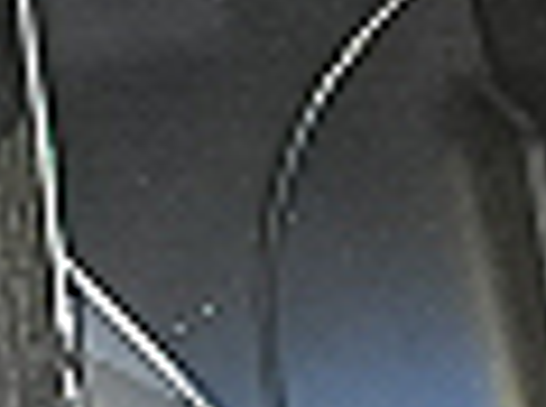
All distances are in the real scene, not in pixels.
Distance from point x=495, y=383 to point x=458, y=13? Around 20.0 centimeters
From the camera, how far is point x=374, y=41? Around 43.8 centimeters
Report the depth value at point x=402, y=115. Around 42.9 centimeters
What's the range from the camera to point x=69, y=152? Around 41.4 centimeters
Tell me the distance from the viewpoint to point x=152, y=208. Around 40.9 centimeters
Judging from the image, how far is point x=402, y=115 from point x=374, y=41? Around 4.3 centimeters
If I'm looking through this camera, how far away is point x=208, y=60? Around 42.9 centimeters
What's the camera's distance to point x=495, y=383? Around 39.5 centimeters
